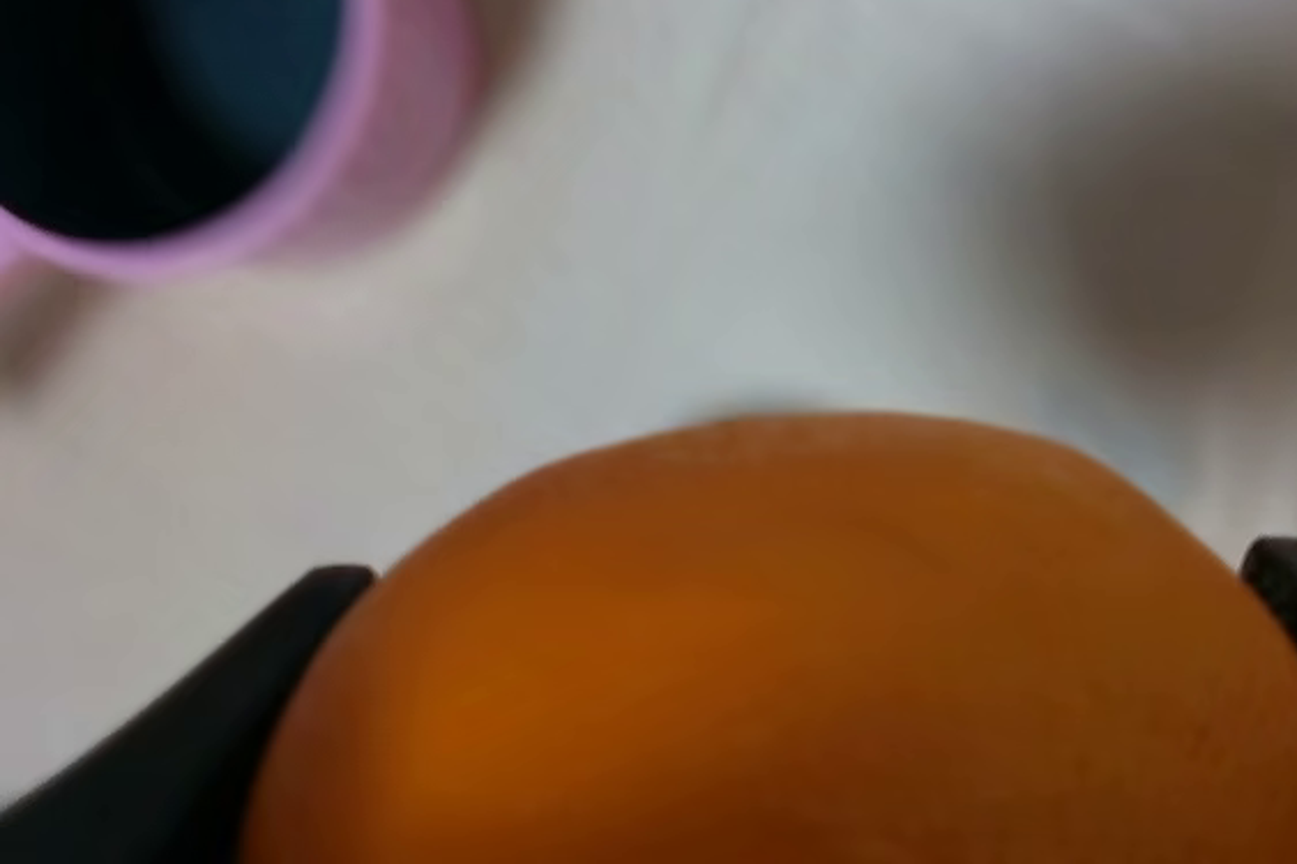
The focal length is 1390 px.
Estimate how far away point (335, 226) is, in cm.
25.6
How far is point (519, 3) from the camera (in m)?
0.269
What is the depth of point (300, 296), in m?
0.275
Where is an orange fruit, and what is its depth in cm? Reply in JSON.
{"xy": [770, 639], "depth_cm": 7.9}
